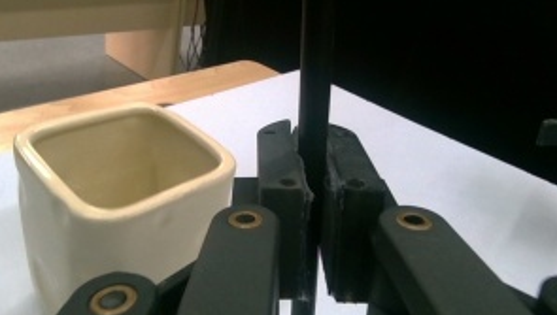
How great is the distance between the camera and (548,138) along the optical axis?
1.302 feet

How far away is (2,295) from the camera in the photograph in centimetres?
22.9

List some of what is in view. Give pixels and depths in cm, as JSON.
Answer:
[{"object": "cream square cup", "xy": [118, 197], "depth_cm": 23.7}, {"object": "thin black rod", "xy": [314, 68], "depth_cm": 8.6}]

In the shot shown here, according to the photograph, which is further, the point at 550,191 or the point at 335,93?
the point at 335,93

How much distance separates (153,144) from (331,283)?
0.558 ft

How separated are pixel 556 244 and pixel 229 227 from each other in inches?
16.69

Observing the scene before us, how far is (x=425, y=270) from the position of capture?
0.06 meters

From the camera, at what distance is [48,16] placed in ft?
4.64

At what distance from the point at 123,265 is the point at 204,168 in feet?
0.22

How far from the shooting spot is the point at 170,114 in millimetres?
225

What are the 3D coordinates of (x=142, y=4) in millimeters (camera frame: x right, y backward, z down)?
(-565, -1668, -636)

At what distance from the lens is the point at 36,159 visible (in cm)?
16.7

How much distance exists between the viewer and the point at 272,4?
1344 millimetres

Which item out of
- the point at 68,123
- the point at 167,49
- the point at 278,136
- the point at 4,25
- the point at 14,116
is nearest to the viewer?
the point at 278,136

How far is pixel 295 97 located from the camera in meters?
0.56

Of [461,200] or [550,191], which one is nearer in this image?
[461,200]

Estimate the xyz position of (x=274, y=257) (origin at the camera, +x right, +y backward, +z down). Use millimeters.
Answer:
(-1, -66, 16)

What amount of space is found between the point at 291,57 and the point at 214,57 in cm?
36.5
